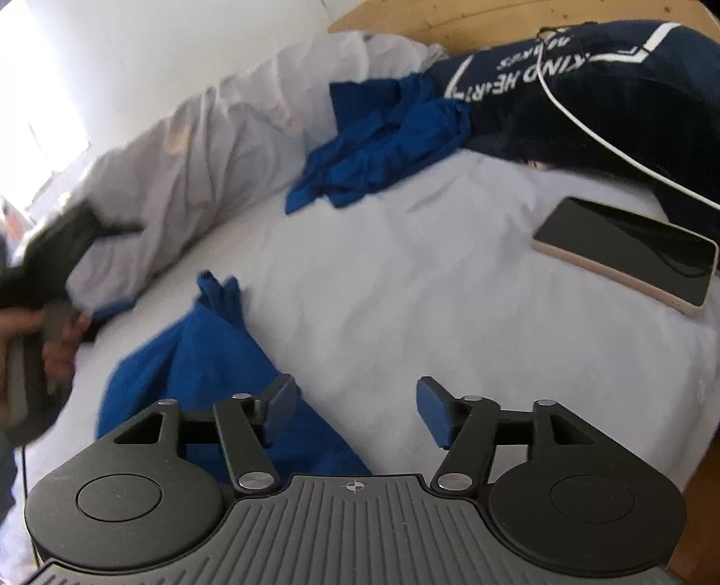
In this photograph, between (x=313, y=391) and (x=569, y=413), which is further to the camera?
(x=313, y=391)

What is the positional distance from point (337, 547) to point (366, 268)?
24.6cm

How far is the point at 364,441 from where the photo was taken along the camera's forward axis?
6.32 inches

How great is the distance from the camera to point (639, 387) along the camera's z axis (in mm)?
109

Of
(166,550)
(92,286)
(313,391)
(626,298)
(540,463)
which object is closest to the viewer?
(166,550)

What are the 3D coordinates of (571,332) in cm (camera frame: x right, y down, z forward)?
(11.2, 1.6, 15.0)

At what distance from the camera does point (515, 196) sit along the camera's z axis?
10.23 inches

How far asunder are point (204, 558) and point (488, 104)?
48.9 cm

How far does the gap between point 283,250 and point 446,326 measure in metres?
0.254

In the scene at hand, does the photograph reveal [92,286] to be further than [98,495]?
Yes

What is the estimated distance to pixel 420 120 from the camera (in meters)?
0.443

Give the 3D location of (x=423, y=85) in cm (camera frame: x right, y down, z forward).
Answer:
(11.8, -37.9, 49.8)

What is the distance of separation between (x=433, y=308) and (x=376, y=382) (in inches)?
2.32

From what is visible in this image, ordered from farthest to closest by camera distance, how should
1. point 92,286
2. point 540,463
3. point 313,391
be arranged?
point 92,286 > point 313,391 > point 540,463

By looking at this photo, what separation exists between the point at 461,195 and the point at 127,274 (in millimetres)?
608

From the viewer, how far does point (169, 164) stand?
0.591 meters

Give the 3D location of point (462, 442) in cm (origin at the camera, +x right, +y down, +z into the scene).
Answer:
(2.5, 3.2, 7.1)

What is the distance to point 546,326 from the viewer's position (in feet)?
0.524

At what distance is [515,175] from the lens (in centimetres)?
28.6

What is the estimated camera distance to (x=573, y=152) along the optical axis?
243mm

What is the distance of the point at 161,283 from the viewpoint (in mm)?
571

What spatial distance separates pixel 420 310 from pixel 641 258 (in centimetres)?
14.8

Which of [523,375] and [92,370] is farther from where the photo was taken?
[92,370]
